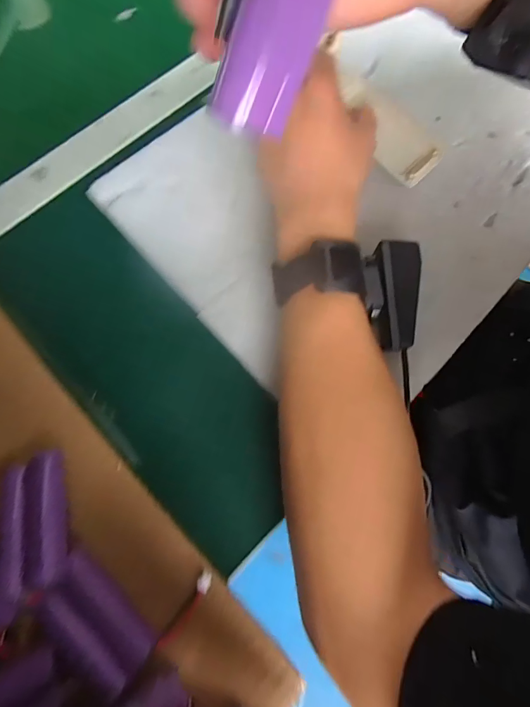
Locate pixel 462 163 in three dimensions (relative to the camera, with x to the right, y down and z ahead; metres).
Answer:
(0.162, -0.157, 0.291)

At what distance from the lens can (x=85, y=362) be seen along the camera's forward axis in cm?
27.6

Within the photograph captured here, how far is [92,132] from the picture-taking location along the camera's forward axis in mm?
312

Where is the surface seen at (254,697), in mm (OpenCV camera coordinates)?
(-5, 178, 235)

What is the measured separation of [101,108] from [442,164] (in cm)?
56.6

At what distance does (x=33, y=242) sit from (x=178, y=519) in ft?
0.761

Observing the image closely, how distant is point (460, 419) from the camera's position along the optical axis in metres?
0.393

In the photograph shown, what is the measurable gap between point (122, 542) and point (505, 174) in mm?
376

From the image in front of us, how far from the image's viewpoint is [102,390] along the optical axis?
0.882ft

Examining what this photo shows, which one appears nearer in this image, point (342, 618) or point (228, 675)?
point (342, 618)

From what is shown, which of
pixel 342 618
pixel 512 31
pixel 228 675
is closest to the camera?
pixel 512 31

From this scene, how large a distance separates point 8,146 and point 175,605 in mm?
655

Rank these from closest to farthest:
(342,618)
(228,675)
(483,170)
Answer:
1. (342,618)
2. (228,675)
3. (483,170)

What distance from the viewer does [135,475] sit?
257mm

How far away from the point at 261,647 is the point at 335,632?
5.8cm

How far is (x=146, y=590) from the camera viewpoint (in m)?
0.239

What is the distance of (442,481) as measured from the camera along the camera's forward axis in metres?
0.402

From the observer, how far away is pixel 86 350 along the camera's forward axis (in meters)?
0.280

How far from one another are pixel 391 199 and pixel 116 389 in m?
0.245

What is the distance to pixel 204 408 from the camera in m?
0.269

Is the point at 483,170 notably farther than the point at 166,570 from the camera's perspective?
Yes

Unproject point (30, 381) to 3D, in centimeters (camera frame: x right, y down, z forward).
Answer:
(-16.2, 1.6, 27.1)
